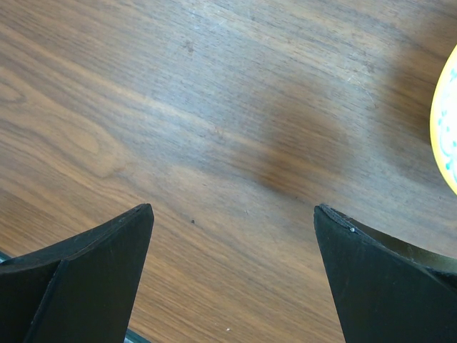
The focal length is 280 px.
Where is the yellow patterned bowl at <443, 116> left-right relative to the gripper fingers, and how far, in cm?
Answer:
Right: 10 centimeters.
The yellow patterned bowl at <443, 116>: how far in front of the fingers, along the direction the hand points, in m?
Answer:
About 0.03 meters.
